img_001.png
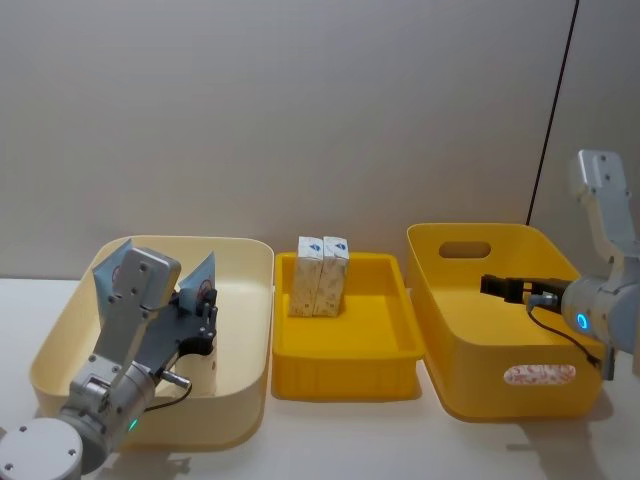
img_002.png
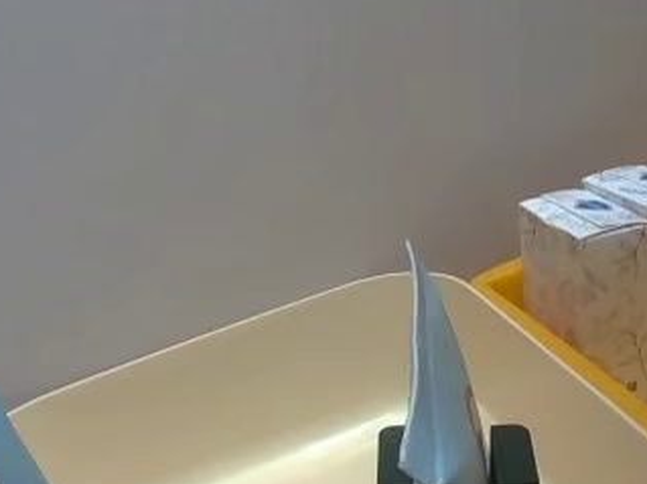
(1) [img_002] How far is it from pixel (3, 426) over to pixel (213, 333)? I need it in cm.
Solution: Straight line: 21.5 centimetres.
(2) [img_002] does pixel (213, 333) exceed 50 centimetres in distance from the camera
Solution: no
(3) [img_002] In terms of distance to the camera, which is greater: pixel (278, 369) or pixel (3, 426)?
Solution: Pixel (278, 369) is the farther one.
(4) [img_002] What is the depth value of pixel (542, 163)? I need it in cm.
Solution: It's 41.1 centimetres away.
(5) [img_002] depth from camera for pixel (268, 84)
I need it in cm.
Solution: Roughly 37.1 centimetres from the viewpoint.
